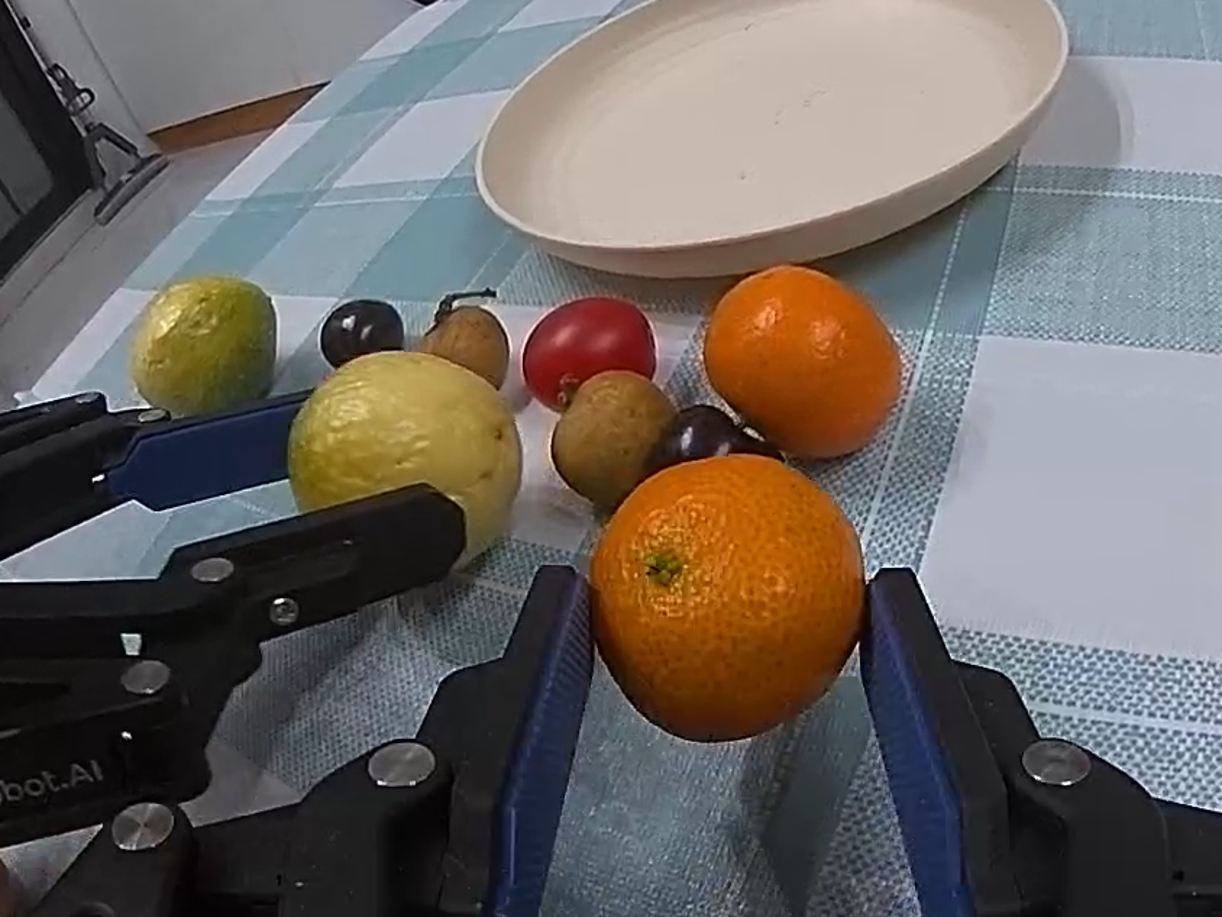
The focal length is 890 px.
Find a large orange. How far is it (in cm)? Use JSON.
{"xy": [726, 571], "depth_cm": 10.9}
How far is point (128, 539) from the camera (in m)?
0.239
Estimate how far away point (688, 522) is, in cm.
11.4
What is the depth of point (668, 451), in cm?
17.2
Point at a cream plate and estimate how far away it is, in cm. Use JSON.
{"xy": [807, 107], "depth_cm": 29.0}
